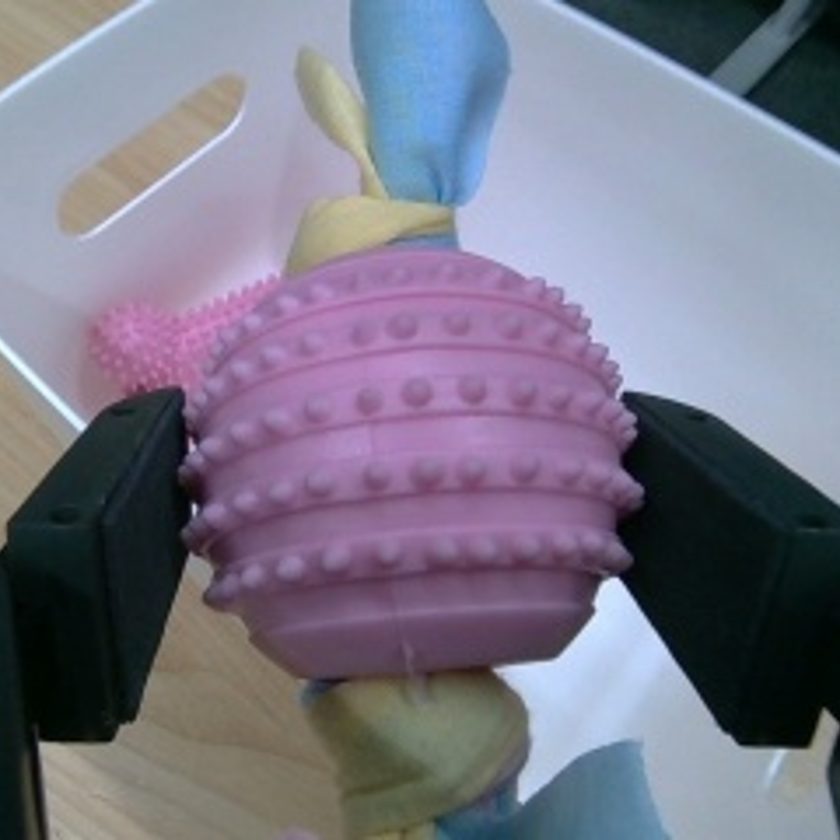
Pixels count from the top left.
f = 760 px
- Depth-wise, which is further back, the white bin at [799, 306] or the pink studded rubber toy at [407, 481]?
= white bin
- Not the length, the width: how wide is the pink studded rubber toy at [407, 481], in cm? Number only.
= 5.1
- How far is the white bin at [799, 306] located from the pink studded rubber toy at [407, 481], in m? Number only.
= 0.209
